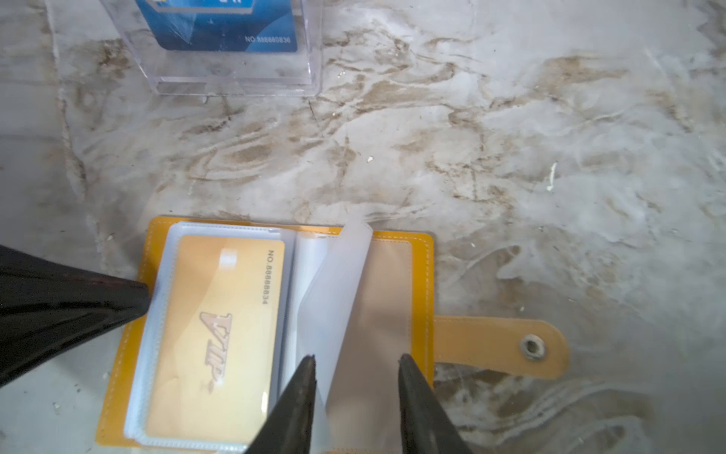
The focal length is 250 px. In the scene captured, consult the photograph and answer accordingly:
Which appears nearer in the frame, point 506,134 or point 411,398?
point 411,398

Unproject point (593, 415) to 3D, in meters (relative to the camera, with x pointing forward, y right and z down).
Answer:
(0.128, 0.119, 0.090)

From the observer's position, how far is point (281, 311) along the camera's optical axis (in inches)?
4.99

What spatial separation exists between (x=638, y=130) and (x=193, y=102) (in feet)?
0.923

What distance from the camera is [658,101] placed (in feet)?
0.541

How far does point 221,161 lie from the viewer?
0.503 feet

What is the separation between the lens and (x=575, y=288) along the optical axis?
14.0 centimetres

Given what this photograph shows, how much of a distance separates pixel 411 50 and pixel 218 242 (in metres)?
0.164

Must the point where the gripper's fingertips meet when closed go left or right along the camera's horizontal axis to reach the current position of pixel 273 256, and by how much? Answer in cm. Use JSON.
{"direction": "left", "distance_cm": 4.2}

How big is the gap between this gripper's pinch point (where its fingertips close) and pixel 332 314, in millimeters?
36

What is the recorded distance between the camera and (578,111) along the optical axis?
0.533ft

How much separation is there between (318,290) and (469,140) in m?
0.122

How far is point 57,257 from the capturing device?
0.463 ft

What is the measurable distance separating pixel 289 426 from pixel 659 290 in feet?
0.656

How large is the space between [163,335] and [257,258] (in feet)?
0.180

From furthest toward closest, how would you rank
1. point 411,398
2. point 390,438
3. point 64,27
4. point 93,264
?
1. point 64,27
2. point 93,264
3. point 390,438
4. point 411,398

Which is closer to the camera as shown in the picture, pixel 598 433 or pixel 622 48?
pixel 598 433

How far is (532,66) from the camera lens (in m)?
0.169

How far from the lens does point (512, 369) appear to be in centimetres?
11.5

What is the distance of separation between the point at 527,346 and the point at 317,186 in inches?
5.04

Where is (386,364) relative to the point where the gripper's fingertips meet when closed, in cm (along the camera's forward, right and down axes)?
(3.1, 1.5, 1.4)

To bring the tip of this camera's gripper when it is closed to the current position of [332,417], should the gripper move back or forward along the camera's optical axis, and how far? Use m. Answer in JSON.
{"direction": "forward", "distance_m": 0.025}

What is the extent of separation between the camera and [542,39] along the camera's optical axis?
0.569 feet

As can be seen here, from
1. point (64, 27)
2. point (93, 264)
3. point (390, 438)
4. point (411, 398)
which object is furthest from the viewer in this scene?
point (64, 27)

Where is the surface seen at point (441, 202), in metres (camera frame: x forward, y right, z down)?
(0.149, 0.049, -0.012)

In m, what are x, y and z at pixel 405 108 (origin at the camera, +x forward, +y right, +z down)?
(0.162, 0.031, -0.069)
